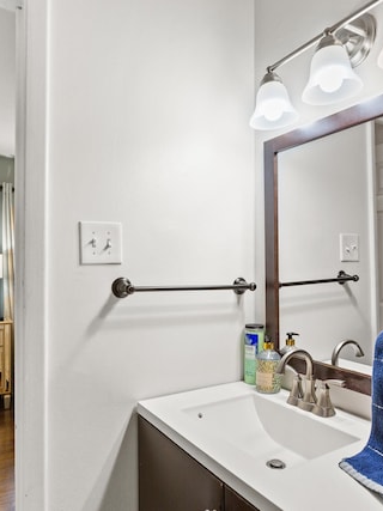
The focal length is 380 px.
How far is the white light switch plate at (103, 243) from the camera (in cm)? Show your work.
Edges: (100, 221), (100, 265)
True size ≈ 13.2 cm
Size in pixels = 265 − 221 = 44 px
Distance from the camera = focal length × true size / size in pixels = 380 × 13.2 / 44 = 114.0 cm
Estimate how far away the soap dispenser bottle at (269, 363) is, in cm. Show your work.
Edges: (267, 339), (266, 393)
True size ≈ 18.3 cm
Size in pixels = √((267 − 266)² + (393 − 339)²) = 54 px
Distance from the camera = focal length × true size / size in pixels = 380 × 18.3 / 54 = 128.8 cm
